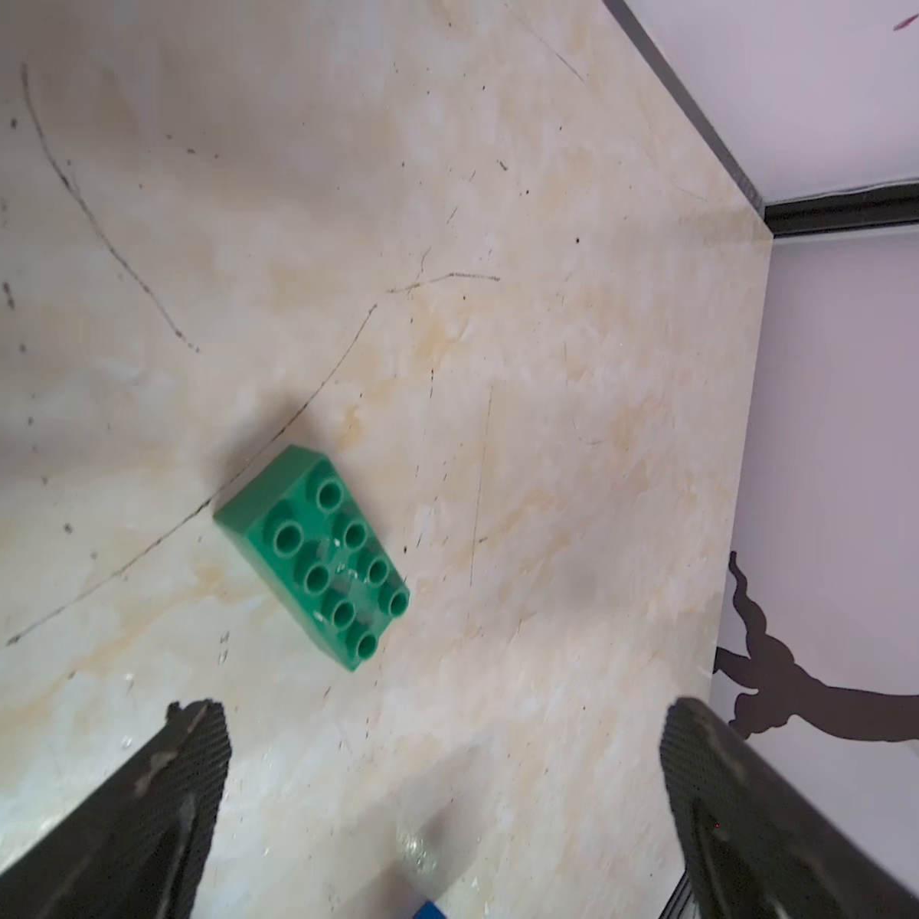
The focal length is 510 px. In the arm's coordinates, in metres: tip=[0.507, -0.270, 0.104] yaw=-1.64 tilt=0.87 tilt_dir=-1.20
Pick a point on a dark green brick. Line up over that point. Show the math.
Dark green brick: pixel (315, 557)
Spot straight below the gripper: (230, 595)
Gap right in the image ≈ 0.015 m
Gap up in the image ≈ 0.012 m
Image right, in the arm's axes = (cos(yaw), sin(yaw)) = (cos(-1.64), sin(-1.64)) = (-0.069, -0.998)
Image up, in the arm's axes = (-sin(yaw), cos(yaw)) = (0.998, -0.069)
Move = gap right × image right + gap up × image up = 0.015 × (-0.069, -0.998) + 0.012 × (0.998, -0.069) = (0.011, -0.016) m
Target = tip + move = (0.507, -0.270) + (0.011, -0.016) = (0.518, -0.286) m
Distance to move = √(0.011² + (-0.016)²) = 0.019 m
Lined up already (within 0.02 m)? 0.019 < 0.02, so yes
